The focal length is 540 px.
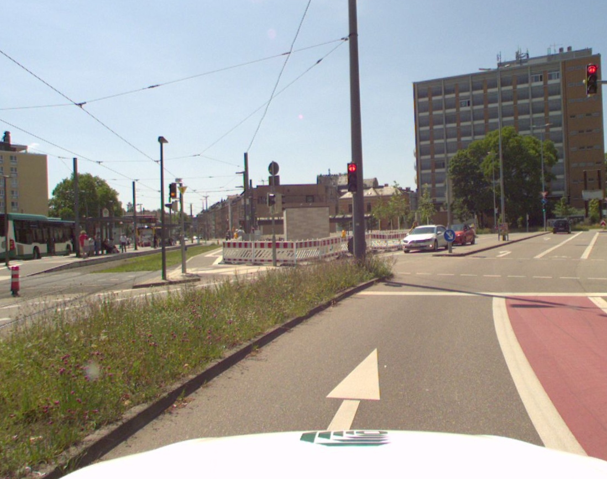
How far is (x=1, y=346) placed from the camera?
6571 mm

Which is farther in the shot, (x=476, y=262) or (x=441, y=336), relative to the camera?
(x=476, y=262)

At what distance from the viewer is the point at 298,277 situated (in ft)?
36.8

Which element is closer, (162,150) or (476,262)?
(162,150)

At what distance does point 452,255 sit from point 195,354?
20.1 meters

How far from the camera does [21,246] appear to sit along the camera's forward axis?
35.4 meters

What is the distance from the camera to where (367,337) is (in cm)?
730

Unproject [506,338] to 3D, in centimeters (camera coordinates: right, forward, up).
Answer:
(269, 692, -129)

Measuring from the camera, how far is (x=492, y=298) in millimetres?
10769

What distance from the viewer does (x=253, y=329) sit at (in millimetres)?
7098

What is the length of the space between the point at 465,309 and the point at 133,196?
5203 centimetres

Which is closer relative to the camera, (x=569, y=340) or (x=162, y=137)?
(x=569, y=340)

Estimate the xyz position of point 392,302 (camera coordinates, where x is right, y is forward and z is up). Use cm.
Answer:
(180, 1058, -122)

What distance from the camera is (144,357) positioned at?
5.23 meters

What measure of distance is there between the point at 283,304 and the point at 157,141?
439 inches

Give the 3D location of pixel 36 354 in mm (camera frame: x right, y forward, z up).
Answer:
(-2669, 5612, -1133)

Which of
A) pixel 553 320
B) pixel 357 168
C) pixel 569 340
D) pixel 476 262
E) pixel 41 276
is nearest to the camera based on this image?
pixel 569 340

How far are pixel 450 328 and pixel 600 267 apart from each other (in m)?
11.8

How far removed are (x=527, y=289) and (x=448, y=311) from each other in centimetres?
393

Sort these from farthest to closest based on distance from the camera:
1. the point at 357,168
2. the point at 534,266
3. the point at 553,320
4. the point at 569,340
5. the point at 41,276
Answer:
the point at 41,276, the point at 534,266, the point at 357,168, the point at 553,320, the point at 569,340

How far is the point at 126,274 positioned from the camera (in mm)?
22955

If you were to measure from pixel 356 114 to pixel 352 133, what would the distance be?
56 cm

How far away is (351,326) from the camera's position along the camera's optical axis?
8.28 m
